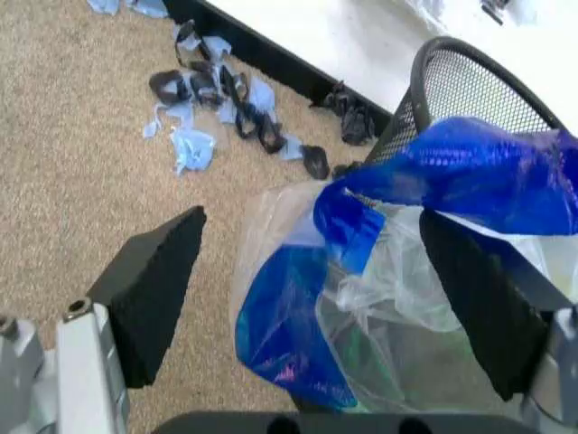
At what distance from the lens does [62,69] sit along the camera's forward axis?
0.380m

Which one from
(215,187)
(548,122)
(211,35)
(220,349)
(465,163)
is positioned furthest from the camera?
(211,35)

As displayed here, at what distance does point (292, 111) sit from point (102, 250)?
0.341 metres

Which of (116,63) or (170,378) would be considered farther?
(116,63)

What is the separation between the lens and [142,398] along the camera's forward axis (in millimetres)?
288

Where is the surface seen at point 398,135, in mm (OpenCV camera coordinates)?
(73, -41, 194)

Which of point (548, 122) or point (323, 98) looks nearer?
point (548, 122)

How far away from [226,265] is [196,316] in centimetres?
5.9

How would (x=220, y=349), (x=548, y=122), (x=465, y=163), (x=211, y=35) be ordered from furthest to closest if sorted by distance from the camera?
(x=211, y=35)
(x=220, y=349)
(x=548, y=122)
(x=465, y=163)

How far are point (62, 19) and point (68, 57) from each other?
5.4 cm

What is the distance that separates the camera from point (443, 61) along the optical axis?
230 millimetres

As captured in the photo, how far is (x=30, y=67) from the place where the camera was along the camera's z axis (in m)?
0.363

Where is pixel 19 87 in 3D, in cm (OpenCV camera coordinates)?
(-32.3, -11.7, 34.8)

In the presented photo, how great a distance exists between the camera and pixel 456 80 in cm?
24.8

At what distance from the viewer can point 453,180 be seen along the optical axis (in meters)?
0.086

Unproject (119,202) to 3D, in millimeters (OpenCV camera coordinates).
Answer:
(-202, -13, 347)

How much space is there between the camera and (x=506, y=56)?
0.413 meters

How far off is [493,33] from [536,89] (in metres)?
0.203

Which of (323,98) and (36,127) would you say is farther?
(323,98)

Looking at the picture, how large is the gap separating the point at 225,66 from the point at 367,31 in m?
0.236

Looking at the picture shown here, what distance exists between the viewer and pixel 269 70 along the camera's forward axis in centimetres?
52.8

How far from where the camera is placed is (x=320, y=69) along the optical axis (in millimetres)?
527

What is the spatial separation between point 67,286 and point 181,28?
1.064 ft
